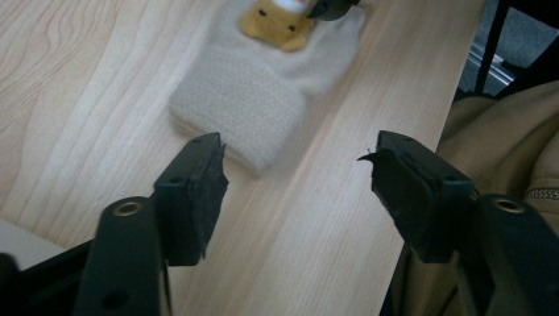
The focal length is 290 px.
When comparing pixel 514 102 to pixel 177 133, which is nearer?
pixel 177 133

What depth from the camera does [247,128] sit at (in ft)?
0.529

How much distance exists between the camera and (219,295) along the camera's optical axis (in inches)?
6.75

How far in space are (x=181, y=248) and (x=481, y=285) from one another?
7.4 centimetres

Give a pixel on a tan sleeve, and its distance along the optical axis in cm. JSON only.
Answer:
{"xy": [514, 152], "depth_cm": 22.8}

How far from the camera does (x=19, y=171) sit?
0.549ft

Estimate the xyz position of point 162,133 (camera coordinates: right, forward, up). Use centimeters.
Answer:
(-7.7, 18.8, 1.6)

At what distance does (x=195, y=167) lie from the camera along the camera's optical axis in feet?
0.273

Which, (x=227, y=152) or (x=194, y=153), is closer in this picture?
(x=194, y=153)

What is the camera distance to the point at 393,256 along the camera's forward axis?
197 mm

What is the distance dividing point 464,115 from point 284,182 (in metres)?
0.202

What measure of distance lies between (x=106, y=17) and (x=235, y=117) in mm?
131

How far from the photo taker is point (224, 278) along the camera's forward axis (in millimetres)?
174

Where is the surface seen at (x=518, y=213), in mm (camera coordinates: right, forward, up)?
(56, 66, -13)

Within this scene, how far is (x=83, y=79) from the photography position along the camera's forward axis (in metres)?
0.187

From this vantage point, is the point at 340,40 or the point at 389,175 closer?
the point at 389,175

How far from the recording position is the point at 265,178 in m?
0.194

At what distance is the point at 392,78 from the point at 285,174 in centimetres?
12.0
